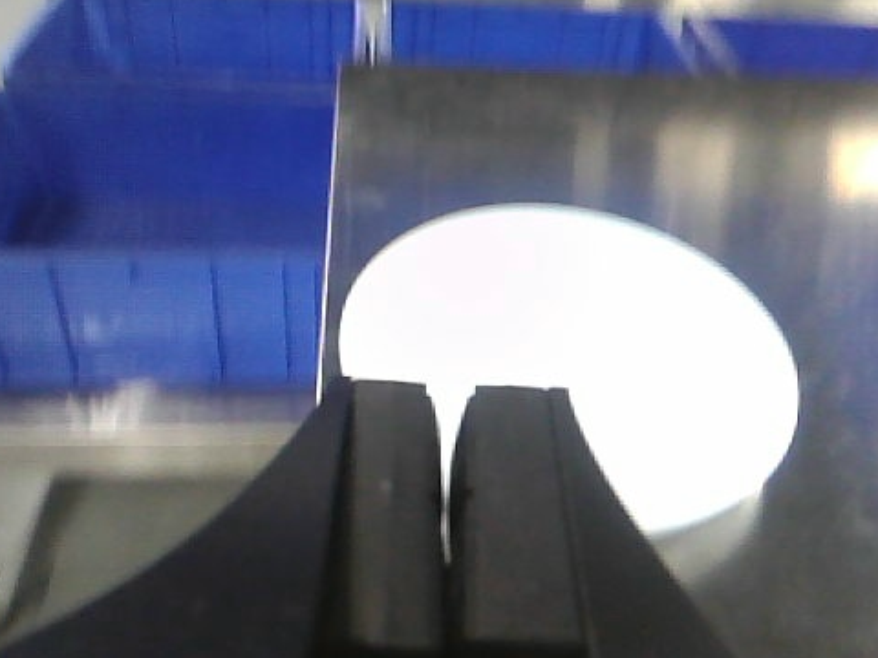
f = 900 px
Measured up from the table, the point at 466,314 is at 0cm.
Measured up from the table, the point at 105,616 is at 21cm.
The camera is 27cm above the table.
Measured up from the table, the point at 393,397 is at 19cm.
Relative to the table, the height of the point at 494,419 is 19cm.
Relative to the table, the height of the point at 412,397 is 19cm.
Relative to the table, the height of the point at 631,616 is 20cm.
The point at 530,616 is 20cm above the table.
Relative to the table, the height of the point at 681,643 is 21cm.
